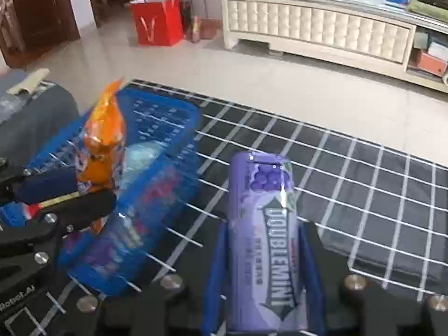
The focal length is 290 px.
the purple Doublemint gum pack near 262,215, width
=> 2.7 cm
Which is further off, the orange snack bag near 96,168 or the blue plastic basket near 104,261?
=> the blue plastic basket
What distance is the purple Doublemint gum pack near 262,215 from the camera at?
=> 11.2 cm
